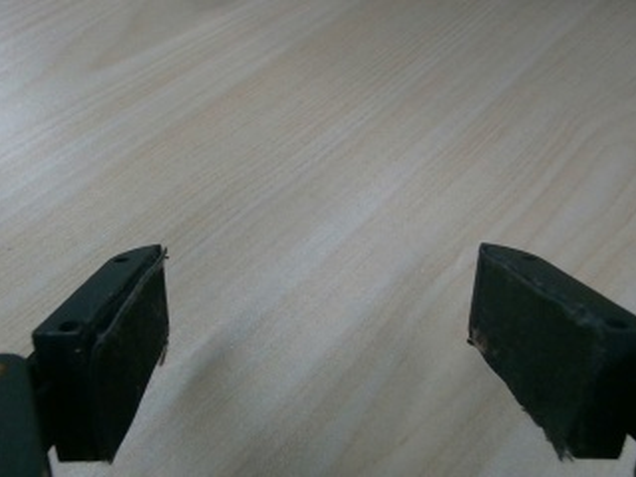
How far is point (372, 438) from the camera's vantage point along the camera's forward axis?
0.11 m

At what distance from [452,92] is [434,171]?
0.138 ft

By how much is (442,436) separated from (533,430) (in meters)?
0.02

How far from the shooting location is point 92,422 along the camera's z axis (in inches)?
2.48

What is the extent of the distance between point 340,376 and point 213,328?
3.7 centimetres

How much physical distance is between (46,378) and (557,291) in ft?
0.27

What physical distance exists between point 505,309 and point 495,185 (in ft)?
0.25

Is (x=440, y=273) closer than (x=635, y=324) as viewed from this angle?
No

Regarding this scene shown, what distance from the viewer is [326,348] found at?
0.12 m

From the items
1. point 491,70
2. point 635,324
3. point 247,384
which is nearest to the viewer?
point 635,324

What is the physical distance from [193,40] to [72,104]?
5.9cm

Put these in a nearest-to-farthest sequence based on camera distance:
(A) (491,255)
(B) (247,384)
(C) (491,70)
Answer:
1. (A) (491,255)
2. (B) (247,384)
3. (C) (491,70)

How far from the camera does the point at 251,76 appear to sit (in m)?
0.17

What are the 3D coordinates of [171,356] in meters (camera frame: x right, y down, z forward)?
(-0.040, 0.032, 0.115)

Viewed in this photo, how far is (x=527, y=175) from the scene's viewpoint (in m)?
0.15

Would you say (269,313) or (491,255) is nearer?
(491,255)

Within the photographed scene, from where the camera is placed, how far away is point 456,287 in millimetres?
129

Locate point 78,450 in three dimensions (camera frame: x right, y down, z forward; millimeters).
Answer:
(-37, 33, 64)

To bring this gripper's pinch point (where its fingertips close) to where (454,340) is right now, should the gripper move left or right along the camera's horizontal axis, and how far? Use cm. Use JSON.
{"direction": "right", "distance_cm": 3.5}

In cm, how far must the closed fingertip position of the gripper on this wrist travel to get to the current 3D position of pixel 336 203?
3.5

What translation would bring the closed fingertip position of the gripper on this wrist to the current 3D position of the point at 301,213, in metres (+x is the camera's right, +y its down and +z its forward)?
(-0.007, -0.014, 0.028)

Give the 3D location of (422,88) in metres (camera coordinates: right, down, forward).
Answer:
(0.041, -0.060, 0.174)

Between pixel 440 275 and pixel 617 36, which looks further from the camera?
pixel 617 36

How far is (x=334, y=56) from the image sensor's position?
0.599ft

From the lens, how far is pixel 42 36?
0.19 m

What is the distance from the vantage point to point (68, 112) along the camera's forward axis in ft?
0.53

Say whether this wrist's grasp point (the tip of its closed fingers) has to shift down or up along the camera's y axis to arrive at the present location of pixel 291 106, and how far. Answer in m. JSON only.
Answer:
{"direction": "up", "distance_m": 0.058}
